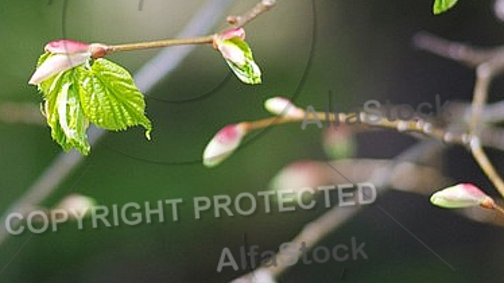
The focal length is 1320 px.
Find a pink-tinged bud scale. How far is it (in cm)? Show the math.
Location: (61, 59)
Edges: (28, 78), (86, 43)
Size in pixels = sqrt((86 - 28)**2 + (78 - 43)**2) = 68 px
Actual size ~ 1.4 cm
Distance = focal length * actual size / size in pixels = 1320 * 1.4 / 68 = 27.2 cm
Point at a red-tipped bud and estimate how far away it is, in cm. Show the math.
Location: (461, 197)
Edges: (430, 196), (491, 197)
Size in pixels = sqrt((491 - 430)**2 + (197 - 196)**2) = 61 px
Actual size ~ 1.3 cm
Distance = focal length * actual size / size in pixels = 1320 * 1.3 / 61 = 28.1 cm
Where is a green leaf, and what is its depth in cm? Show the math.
Location: (65, 112)
Edges: (42, 57), (82, 154)
Size in pixels = sqrt((82 - 42)**2 + (154 - 57)**2) = 105 px
Actual size ~ 2.1 cm
Distance = focal length * actual size / size in pixels = 1320 * 2.1 / 105 = 26.4 cm
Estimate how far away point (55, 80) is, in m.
0.267
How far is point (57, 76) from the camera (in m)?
0.267
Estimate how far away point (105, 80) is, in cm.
26.6
